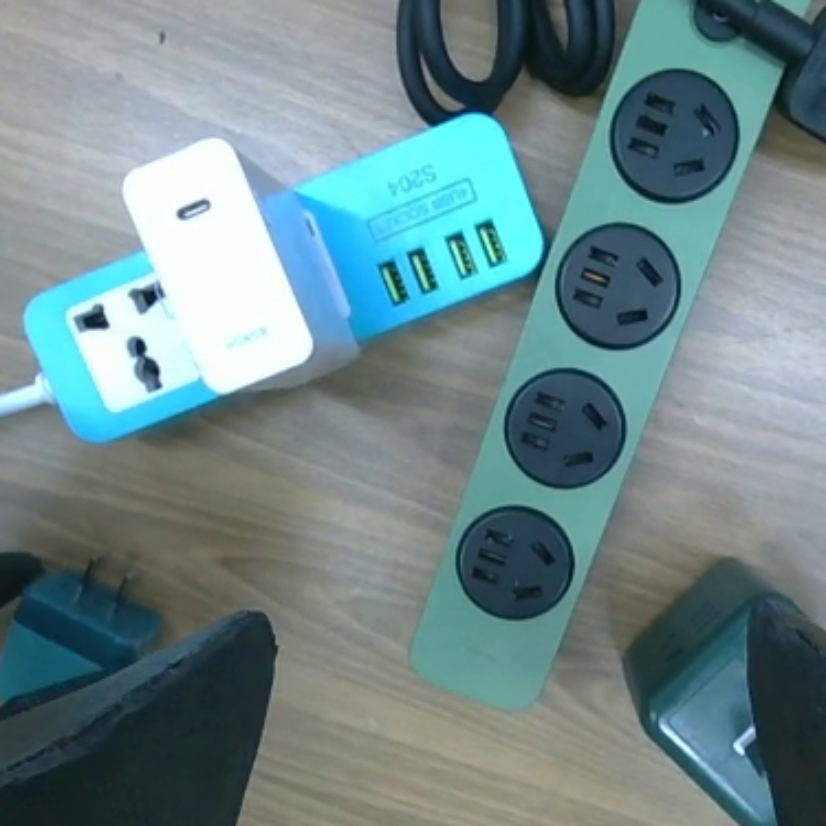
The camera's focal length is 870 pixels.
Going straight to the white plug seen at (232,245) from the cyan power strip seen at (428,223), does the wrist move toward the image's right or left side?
left
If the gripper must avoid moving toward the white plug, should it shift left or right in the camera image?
right
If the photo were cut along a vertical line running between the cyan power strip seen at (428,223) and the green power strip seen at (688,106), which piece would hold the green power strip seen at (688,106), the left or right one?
right
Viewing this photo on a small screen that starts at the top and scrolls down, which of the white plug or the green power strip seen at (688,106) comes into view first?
the green power strip
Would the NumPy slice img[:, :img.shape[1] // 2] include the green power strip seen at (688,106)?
no
